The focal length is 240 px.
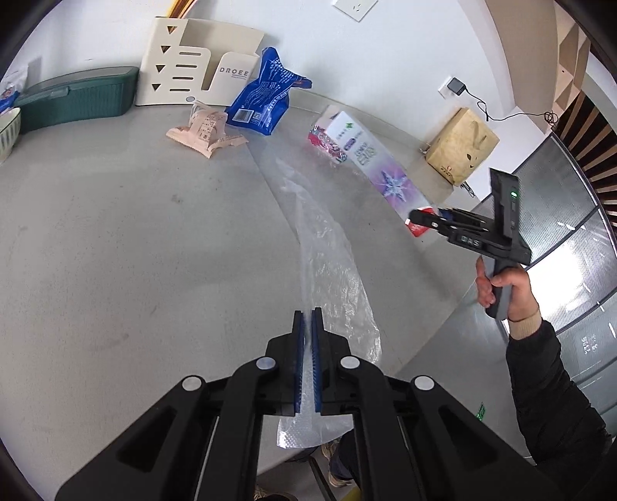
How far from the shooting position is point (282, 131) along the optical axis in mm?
416

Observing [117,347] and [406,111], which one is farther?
[406,111]

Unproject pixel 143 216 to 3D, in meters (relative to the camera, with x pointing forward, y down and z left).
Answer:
(0.194, -0.040, 0.165)

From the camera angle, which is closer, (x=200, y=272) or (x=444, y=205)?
(x=200, y=272)

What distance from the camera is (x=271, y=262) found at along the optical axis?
24.0 centimetres

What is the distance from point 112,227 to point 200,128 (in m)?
0.171

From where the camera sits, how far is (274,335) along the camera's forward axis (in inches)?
7.83

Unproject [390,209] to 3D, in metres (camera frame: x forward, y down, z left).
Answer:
(0.435, -0.092, -0.157)

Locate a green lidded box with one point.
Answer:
(77, 96)

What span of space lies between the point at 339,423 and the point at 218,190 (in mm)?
262

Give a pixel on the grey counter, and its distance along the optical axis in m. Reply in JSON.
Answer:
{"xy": [116, 251], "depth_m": 0.163}

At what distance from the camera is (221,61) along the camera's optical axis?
284 millimetres

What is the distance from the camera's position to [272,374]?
72mm

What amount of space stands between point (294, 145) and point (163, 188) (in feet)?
0.856

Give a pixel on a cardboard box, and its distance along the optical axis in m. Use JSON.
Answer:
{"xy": [461, 145], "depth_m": 0.812}

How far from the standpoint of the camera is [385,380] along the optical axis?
6.8 centimetres

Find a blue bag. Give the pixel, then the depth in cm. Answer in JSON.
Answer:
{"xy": [266, 96], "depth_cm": 30.5}

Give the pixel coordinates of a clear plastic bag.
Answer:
[332, 270]

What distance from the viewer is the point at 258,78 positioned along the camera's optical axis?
259 mm

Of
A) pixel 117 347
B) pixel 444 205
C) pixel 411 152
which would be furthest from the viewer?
pixel 411 152

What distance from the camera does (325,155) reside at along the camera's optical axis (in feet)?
1.428

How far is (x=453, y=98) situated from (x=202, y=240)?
1131mm

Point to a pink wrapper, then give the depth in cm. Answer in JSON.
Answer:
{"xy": [204, 131], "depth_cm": 26.0}
